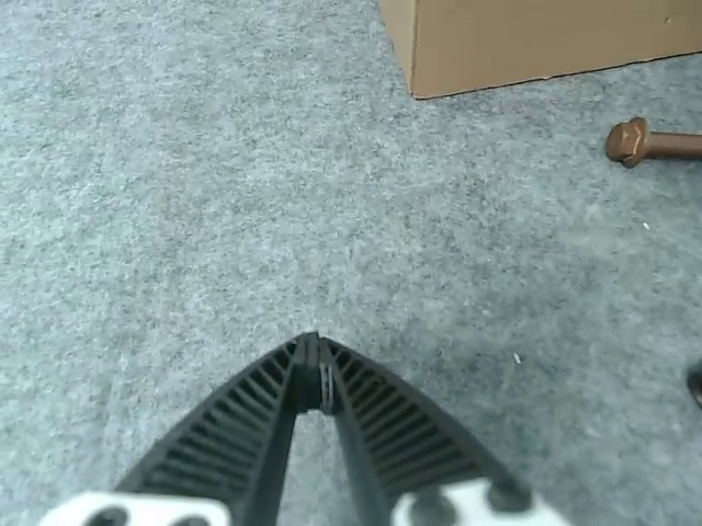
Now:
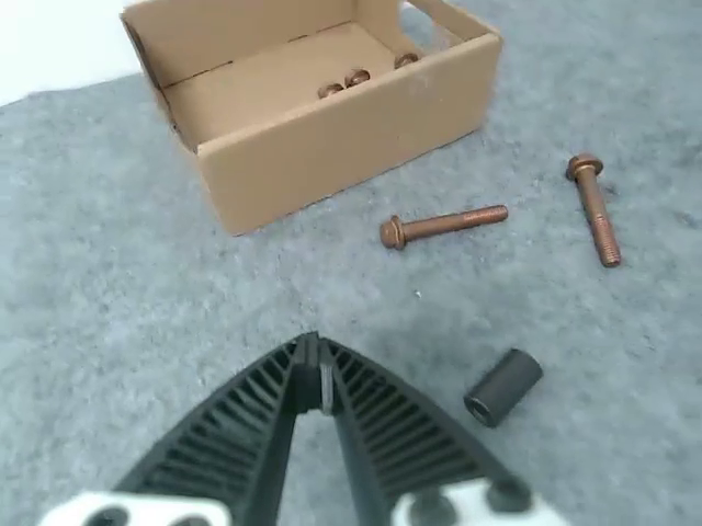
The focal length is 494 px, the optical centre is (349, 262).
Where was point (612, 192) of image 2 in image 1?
out of view
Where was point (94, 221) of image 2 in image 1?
[257, 44]
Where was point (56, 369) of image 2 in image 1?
[189, 193]
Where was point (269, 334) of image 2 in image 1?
[437, 223]
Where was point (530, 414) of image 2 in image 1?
out of view
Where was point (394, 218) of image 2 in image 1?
[638, 121]
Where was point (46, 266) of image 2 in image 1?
[197, 80]
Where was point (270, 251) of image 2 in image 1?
[456, 126]
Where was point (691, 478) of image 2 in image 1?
out of view
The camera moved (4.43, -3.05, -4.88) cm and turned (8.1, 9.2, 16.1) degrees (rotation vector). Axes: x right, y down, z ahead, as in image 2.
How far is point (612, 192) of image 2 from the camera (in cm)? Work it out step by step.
In image 1: out of view, so can't triangulate
Depth ≈ 30.2 cm
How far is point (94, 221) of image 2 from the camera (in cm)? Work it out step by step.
In image 1: (257, 44)
Lens distortion: small
Corrected for the turn = (257, 44) rotated by (-8.1, -9.2, -16.1) degrees = (130, 158)
Disparity in y = 158 - 221 = -63 px
Pixels from centre = 158 - 262 = -104 px
Depth = (focal length · move down - pixels from centre · move ahead) / disparity = (494 · (-3.05) - (-104) · (-4.88)) / (-63) = (-1506.7 - 507.52) / (-63) = -2014.22 / (-63) = 32.0 cm
